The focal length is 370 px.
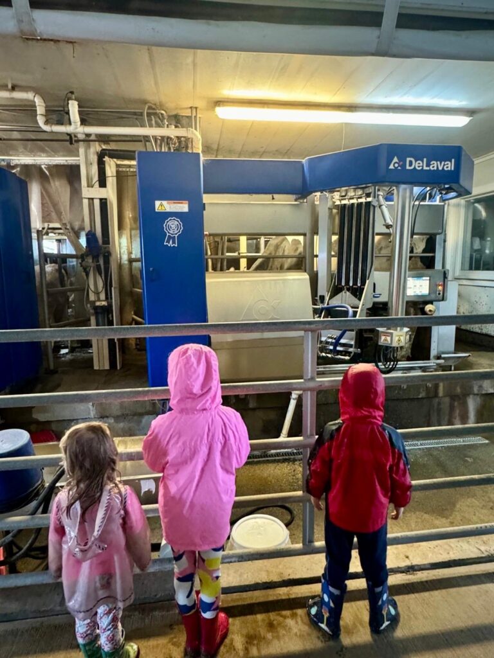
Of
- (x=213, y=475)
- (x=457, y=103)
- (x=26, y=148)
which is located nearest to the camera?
(x=213, y=475)

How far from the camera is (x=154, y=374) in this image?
3.15 meters

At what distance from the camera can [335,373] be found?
11.7 feet

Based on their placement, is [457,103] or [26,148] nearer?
[457,103]

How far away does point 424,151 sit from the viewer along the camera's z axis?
255cm

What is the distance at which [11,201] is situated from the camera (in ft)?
11.7

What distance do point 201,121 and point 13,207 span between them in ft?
7.58

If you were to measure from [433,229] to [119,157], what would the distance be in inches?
147

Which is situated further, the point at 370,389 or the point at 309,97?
the point at 309,97

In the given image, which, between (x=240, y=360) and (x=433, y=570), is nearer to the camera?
(x=433, y=570)

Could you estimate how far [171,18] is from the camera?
1461mm

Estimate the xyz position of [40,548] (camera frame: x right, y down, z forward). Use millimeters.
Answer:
(-1064, 1131, 1919)

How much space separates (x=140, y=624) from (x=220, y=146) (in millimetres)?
5581

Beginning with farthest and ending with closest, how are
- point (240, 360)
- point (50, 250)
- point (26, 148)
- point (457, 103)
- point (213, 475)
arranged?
point (50, 250)
point (26, 148)
point (457, 103)
point (240, 360)
point (213, 475)

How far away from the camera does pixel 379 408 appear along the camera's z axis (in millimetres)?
1177

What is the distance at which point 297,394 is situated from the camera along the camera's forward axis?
10.9 feet

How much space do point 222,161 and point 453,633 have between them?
3134mm

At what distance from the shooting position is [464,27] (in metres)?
1.53

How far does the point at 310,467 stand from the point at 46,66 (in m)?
3.85

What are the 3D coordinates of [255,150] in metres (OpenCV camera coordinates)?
(0.13, -2.69, 5.62)

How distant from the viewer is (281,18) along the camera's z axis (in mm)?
1479

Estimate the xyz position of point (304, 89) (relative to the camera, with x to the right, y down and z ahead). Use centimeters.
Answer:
(57, -236, 367)

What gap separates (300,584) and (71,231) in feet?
15.7
